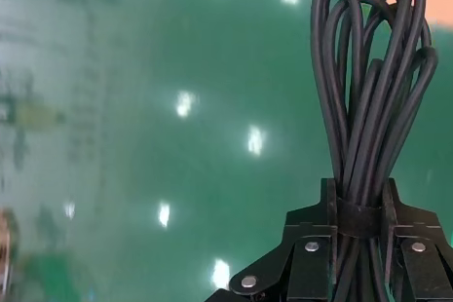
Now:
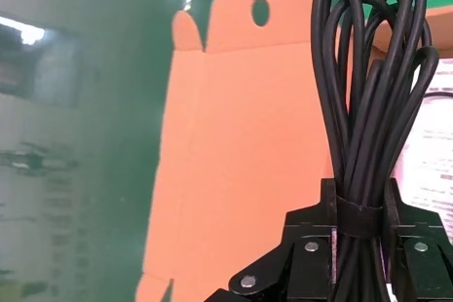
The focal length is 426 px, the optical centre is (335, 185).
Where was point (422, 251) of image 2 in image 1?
on the gripper
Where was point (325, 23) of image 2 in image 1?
moved
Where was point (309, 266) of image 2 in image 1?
on the gripper
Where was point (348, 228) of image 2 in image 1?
moved
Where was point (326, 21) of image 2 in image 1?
moved
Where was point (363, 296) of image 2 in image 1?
moved
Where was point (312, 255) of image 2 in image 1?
on the gripper
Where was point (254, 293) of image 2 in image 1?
on the gripper
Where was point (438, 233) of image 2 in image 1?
on the gripper
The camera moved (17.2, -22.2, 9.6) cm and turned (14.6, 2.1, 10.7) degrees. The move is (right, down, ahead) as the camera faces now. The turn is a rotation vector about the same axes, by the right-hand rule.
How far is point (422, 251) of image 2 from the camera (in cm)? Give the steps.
Match in image 1: it moves with the camera, so can't triangulate
Depth by eye ~ 11.8 cm
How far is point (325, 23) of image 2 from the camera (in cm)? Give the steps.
Match in image 1: it moved, so can't triangulate
Depth by eye ~ 14.8 cm
